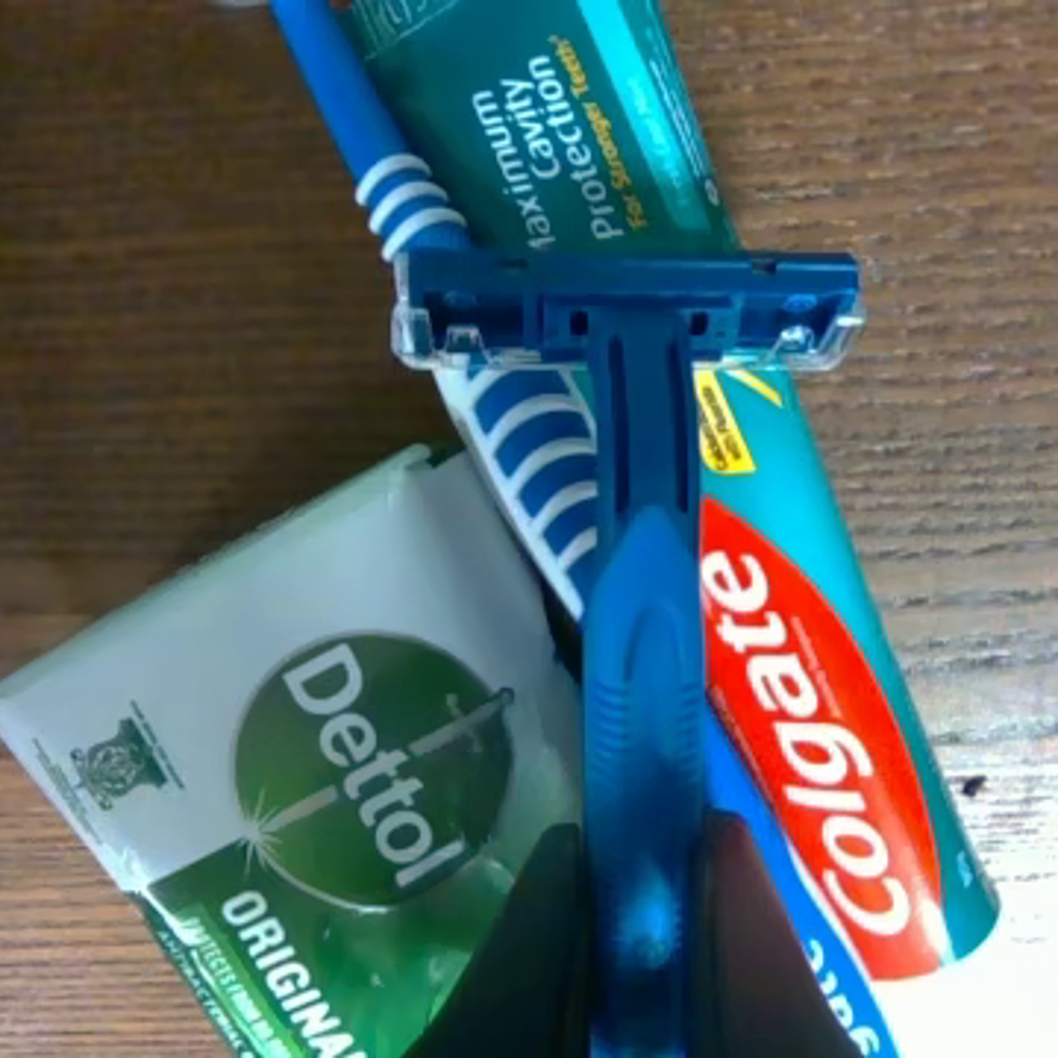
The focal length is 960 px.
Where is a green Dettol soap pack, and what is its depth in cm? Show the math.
Location: (295, 733)
Edges: (142, 904), (550, 647)
Apparent size = sqrt((550 - 142)^2 + (904 - 647)^2) = 482 px
Actual size ≈ 4.7 cm
Depth = focal length * actual size / apparent size = 960 * 4.7 / 482 = 9.4 cm
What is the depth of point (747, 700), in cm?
9.8
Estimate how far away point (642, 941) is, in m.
0.07
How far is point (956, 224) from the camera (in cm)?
11.0
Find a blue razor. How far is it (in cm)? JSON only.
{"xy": [648, 318], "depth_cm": 8.4}
